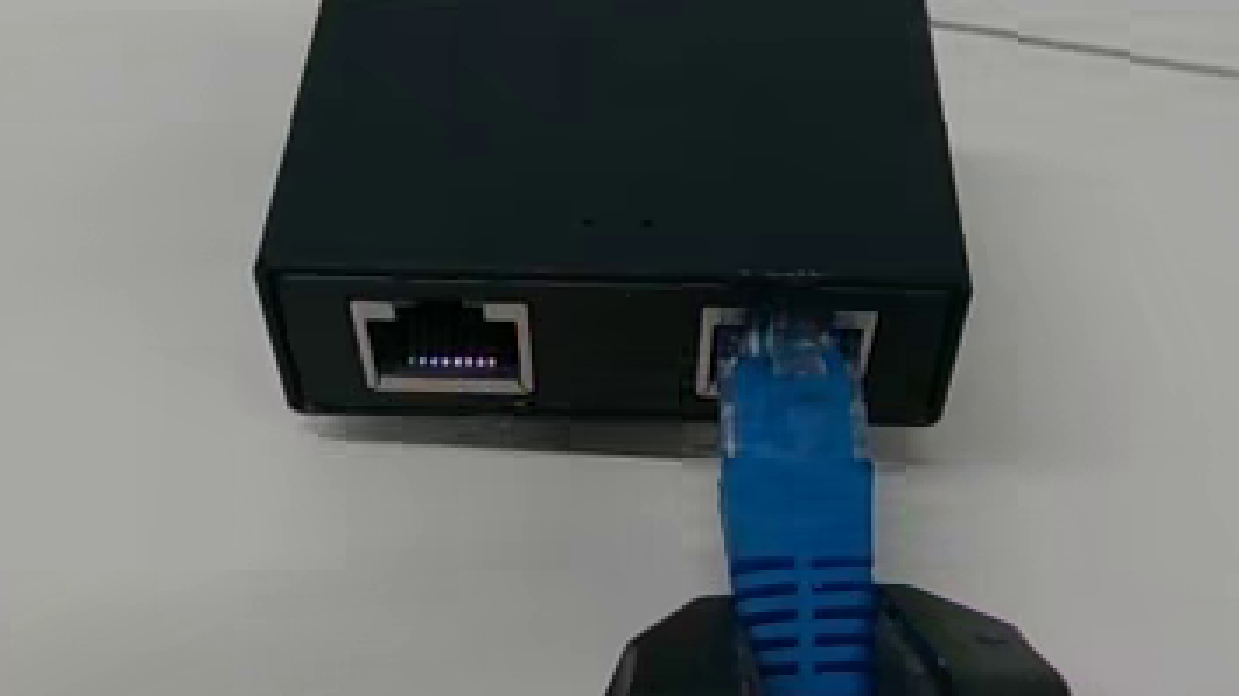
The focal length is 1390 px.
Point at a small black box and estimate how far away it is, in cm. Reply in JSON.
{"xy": [614, 99], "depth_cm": 12.4}
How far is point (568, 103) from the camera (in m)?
0.12
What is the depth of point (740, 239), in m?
0.11
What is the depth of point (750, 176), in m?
0.12
